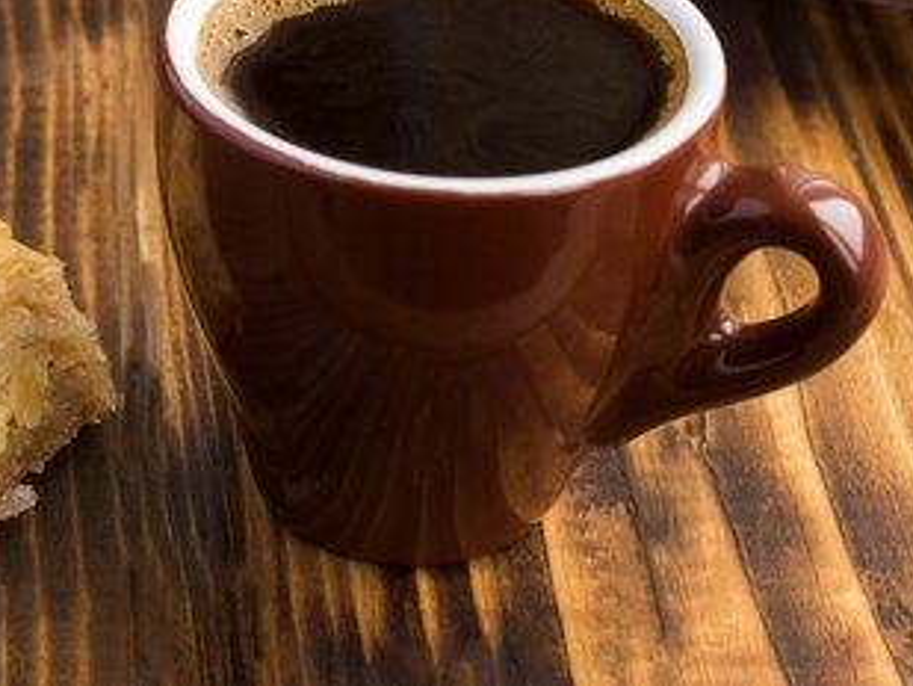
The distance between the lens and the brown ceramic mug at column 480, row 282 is 395 mm.
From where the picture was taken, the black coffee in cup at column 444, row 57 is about 418 mm away.
